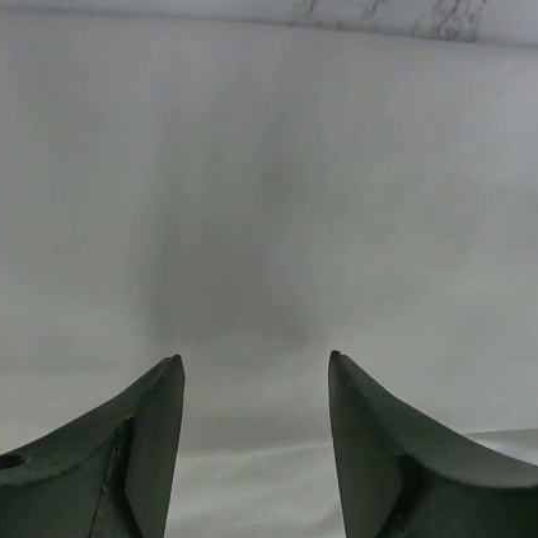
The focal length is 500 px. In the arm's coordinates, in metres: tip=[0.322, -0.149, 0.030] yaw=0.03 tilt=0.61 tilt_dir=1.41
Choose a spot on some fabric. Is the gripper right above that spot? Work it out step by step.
Fabric: pixel (89, 197)
Where the gripper would land: (246, 346)
Error right in the image ≈ -0.047 m
Error up in the image ≈ 0.050 m
Image right, in the arm's axes = (cos(yaw), sin(yaw)) = (cos(0.03), sin(0.03)) = (1.000, 0.030)
Image up, in the arm's axes = (-sin(yaw), cos(yaw)) = (-0.030, 1.000)
Move = error right × image right + error up × image up = -0.047 × (1.000, 0.030) + 0.050 × (-0.030, 1.000) = (-0.049, 0.049) m
Goal = tip + move = (0.322, -0.149) + (-0.049, 0.049) = (0.273, -0.100) m
Length of the move = √((-0.049)² + 0.049²) = 0.069 m
Lined up (within 0.02 m)? 0.069 ≥ 0.02, so no
